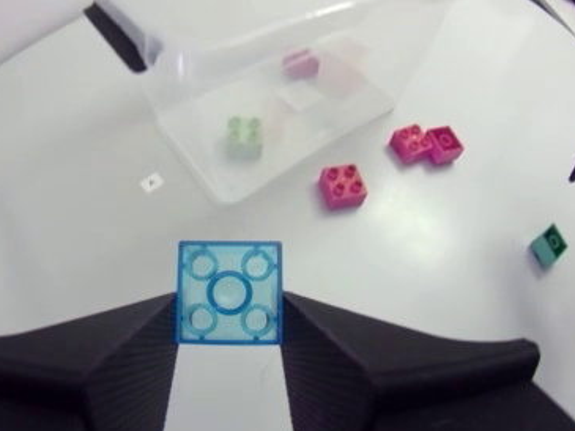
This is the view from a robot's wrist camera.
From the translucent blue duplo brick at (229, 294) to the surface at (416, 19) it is twenty-five centimetres.
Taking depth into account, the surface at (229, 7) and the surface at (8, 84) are thirty-four centimetres apart.
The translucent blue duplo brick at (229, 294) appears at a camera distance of ten centimetres.
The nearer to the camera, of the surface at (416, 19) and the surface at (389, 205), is the surface at (416, 19).
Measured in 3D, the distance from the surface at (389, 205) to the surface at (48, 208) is thirty-two centimetres.
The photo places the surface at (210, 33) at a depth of thirty-one centimetres.
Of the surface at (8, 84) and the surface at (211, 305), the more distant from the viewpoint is the surface at (8, 84).
